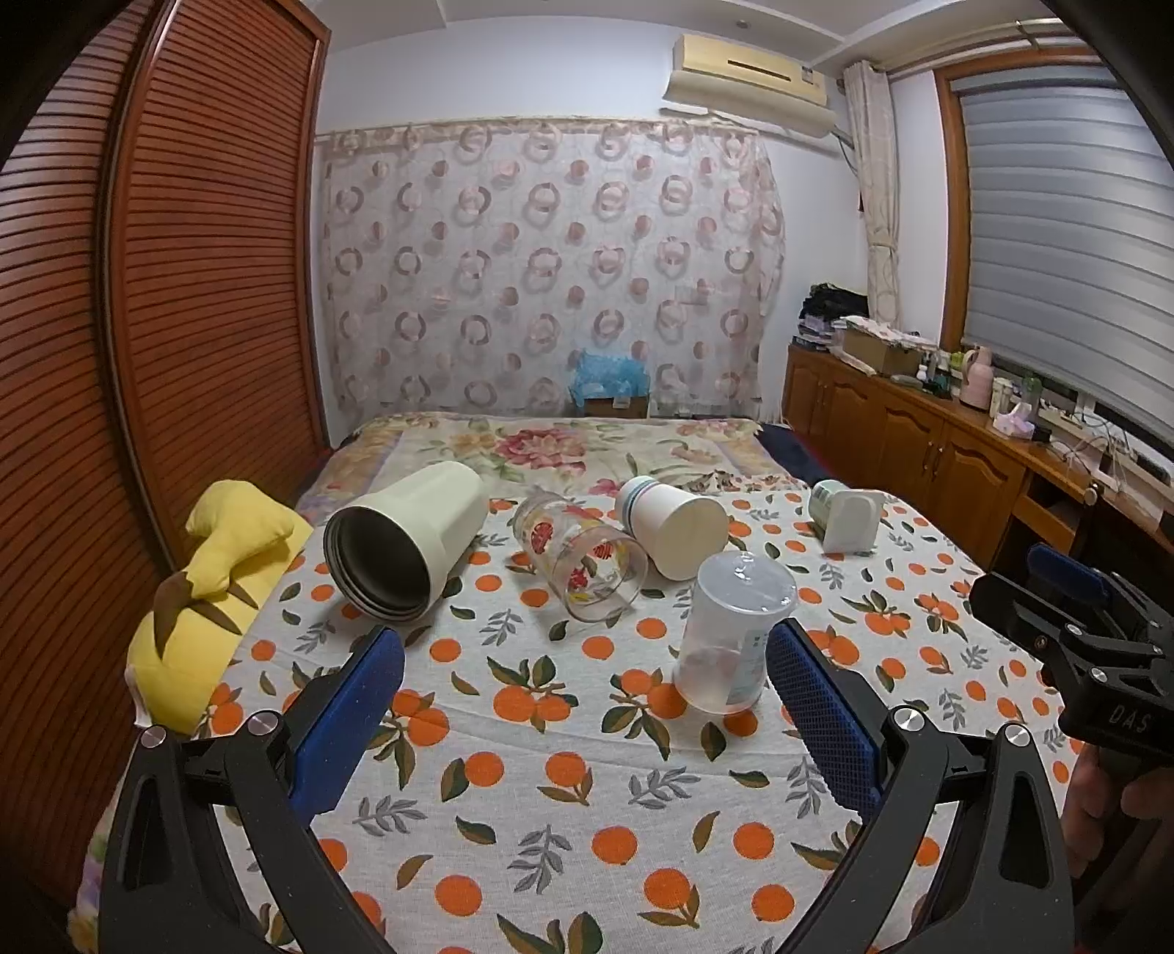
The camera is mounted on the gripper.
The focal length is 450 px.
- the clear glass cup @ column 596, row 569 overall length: 114 mm.
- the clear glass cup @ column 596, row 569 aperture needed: 56 mm.
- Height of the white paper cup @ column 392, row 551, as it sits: 88 mm.
